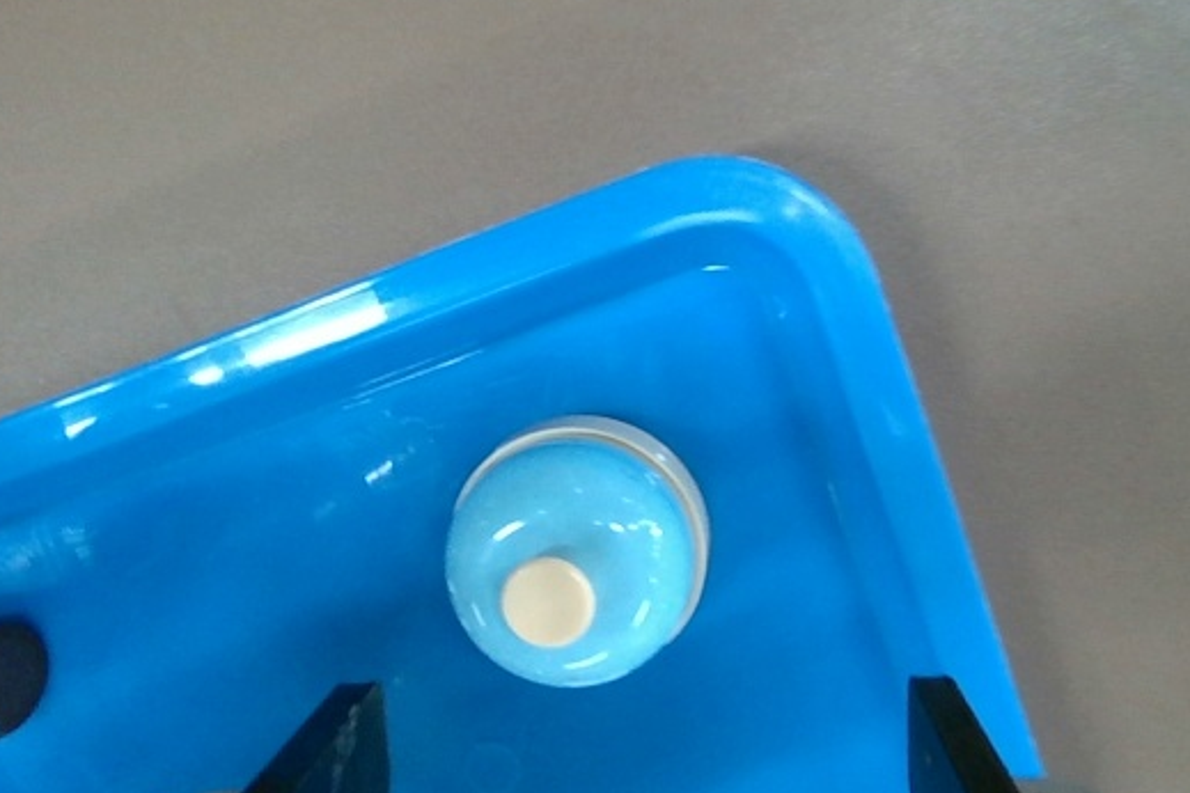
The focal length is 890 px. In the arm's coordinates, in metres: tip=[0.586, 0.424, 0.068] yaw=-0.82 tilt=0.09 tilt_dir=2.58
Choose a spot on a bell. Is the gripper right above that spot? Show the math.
Bell: at (578, 555)
Going straight down, the gripper lands at: (669, 617)
Offset right in the picture ≈ -0.019 m
Offset up in the picture ≈ 0.016 m
Picture right, in the arm's axes = (cos(yaw), sin(yaw)) = (cos(-0.82), sin(-0.82)) = (0.682, -0.731)
Picture up, in the arm's axes = (-sin(yaw), cos(yaw)) = (0.731, 0.682)
Move = offset right × picture right + offset up × picture up = -0.019 × (0.682, -0.731) + 0.016 × (0.731, 0.682) = (-0.001, 0.025) m
New position = tip + move = (0.586, 0.424) + (-0.001, 0.025) = (0.585, 0.449) m
Length of the move = √((-0.001)² + 0.025²) = 0.025 m
Lined up (within 0.02 m)? 0.025 ≥ 0.02, so no
